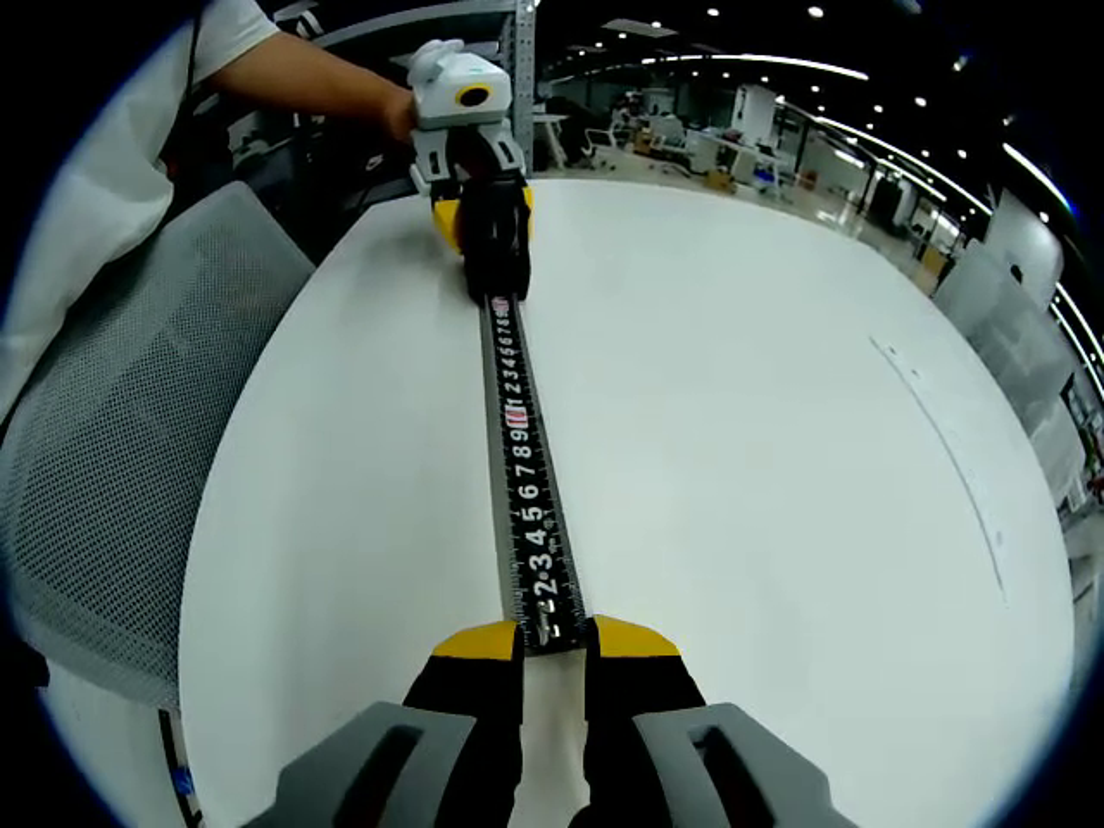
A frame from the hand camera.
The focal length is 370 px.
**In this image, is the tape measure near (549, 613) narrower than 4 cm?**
Yes.

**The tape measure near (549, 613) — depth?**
11.3 cm.

